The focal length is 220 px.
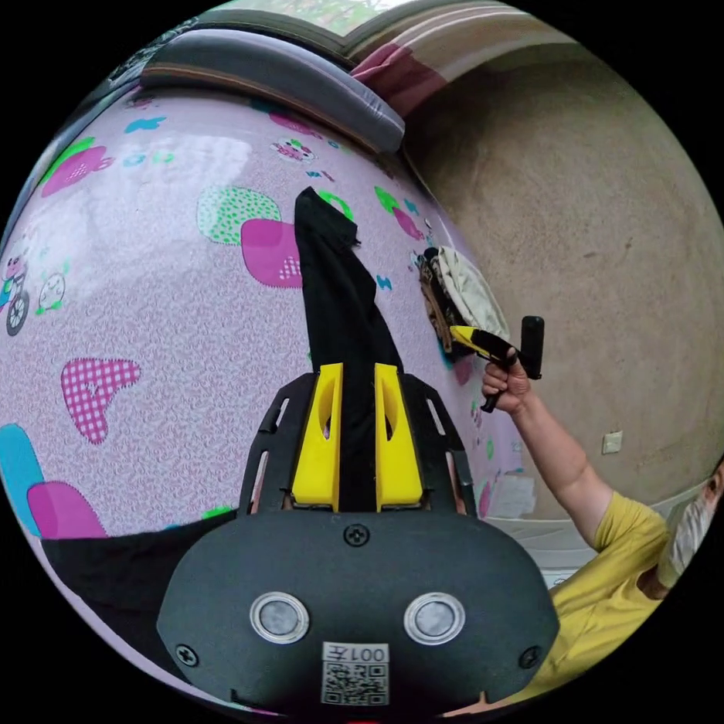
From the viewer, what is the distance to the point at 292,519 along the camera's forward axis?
48mm

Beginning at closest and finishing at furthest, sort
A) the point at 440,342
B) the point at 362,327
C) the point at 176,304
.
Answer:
the point at 176,304 → the point at 362,327 → the point at 440,342

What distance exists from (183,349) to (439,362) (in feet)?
1.896

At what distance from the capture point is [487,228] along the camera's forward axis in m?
0.790

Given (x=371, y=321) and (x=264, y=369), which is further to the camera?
(x=371, y=321)

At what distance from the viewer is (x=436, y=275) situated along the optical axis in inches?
21.70

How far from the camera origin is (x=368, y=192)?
56.1 cm

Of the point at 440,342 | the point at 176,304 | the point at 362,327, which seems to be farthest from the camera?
the point at 440,342

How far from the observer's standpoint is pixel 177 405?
0.197 metres

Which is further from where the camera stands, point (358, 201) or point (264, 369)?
point (358, 201)

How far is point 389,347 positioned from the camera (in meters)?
0.436

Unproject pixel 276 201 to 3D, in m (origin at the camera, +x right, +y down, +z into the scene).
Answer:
(-0.161, -0.301, 0.328)

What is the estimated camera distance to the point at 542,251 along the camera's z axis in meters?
0.653

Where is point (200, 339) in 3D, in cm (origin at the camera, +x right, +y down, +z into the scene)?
(-19.1, -2.8, 21.7)

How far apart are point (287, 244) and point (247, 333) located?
18.0cm

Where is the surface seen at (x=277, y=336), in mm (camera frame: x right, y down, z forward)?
(-122, -38, 303)

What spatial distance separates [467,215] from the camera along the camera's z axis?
831mm

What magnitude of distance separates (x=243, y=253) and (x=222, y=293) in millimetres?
75

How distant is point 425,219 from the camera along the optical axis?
820mm

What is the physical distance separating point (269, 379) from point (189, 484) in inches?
6.77

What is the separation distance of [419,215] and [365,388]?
0.815 meters

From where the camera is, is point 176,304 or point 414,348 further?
point 414,348

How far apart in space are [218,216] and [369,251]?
339 millimetres
